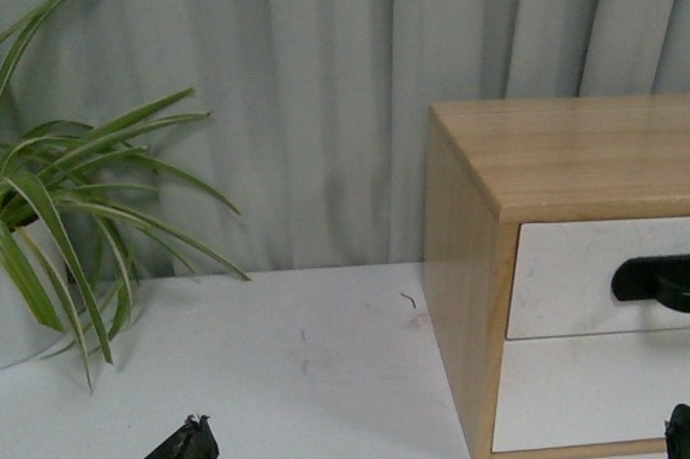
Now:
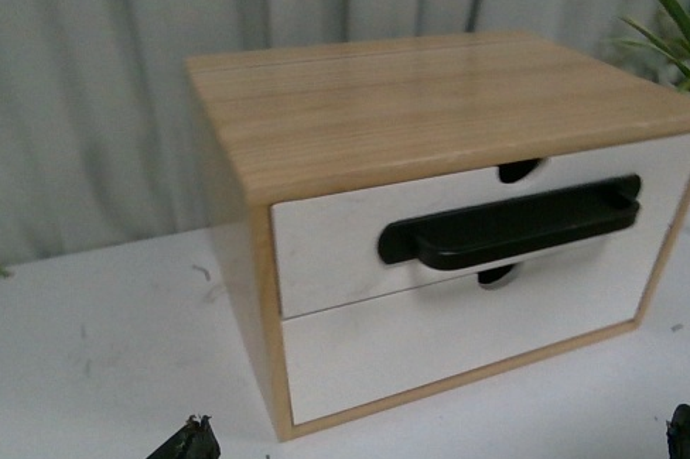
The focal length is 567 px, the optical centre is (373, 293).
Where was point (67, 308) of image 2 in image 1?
[291, 314]
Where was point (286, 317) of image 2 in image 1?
[509, 337]
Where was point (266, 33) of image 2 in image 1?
[503, 89]
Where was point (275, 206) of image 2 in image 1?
[523, 226]
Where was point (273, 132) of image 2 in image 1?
[521, 163]
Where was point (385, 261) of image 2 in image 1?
[617, 298]
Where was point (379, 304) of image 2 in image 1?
[603, 341]
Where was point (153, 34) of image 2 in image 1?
[405, 83]
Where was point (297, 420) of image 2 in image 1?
[496, 447]
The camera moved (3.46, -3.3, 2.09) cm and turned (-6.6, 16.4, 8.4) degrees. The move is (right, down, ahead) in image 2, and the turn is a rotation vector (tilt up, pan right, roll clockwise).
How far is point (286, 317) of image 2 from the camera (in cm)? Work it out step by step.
In image 1: (509, 337)
Lens distortion: small
Without the rotation = (509, 337) rotated by (6.6, -16.4, -8.4) degrees = (345, 263)
Disparity in x = 345 - 286 = 59 px
Pixels from centre = 345 - 373 = -28 px
Depth = (focal length * move right - pixels from centre * move ahead) / disparity = (567 * 3.46 - (-28) * 2.09) / 59 = (1961.82 - (-58.52)) / 59 = 2020.34 / 59 = 34.2 cm
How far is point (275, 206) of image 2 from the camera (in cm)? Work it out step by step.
In image 1: (523, 226)
Lens distortion: small
Without the rotation = (523, 226) rotated by (6.6, -16.4, -8.4) degrees = (343, 152)
Disparity in x = 343 - 275 = 68 px
Pixels from centre = 343 - 373 = -30 px
Depth = (focal length * move right - pixels from centre * move ahead) / disparity = (567 * 3.46 - (-30) * 2.09) / 68 = (1961.82 - (-62.7)) / 68 = 2024.52 / 68 = 29.8 cm
